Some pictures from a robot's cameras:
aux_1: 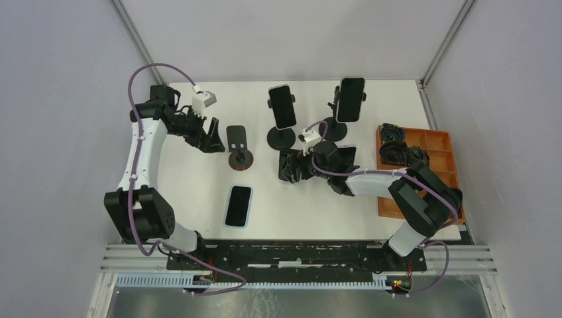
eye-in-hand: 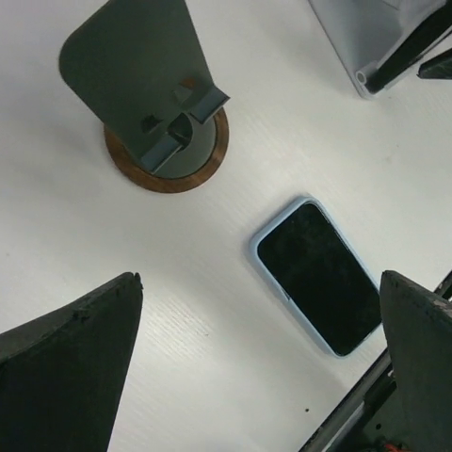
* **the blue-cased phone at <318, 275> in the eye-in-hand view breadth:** 7.7 centimetres.
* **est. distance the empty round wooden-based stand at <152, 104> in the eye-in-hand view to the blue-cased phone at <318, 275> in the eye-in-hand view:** 20.8 centimetres.
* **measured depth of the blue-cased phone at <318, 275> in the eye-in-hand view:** 36.3 centimetres.
